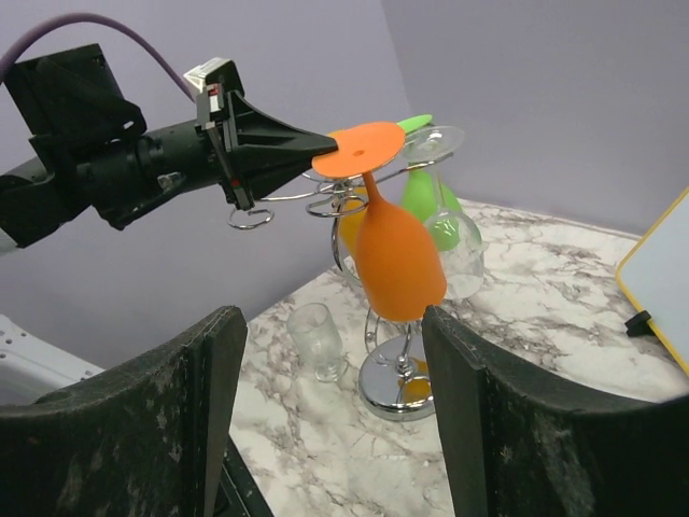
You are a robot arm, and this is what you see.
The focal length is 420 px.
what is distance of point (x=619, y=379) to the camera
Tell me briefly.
Seen from the camera, point (x=619, y=379) lies at a depth of 51.5 cm.

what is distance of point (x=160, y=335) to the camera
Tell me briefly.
Seen from the camera, point (x=160, y=335) lies at a depth of 82.9 cm.

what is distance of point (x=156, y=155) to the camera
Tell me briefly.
Seen from the camera, point (x=156, y=155) lies at a depth of 33.5 cm.

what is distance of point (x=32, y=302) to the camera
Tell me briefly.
Seen from the camera, point (x=32, y=302) lies at a depth of 68.2 cm.

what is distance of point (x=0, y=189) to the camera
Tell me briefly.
Seen from the camera, point (x=0, y=189) lies at a depth of 33.0 cm.

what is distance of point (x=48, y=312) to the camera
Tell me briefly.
Seen from the camera, point (x=48, y=312) lies at a depth of 69.9 cm.

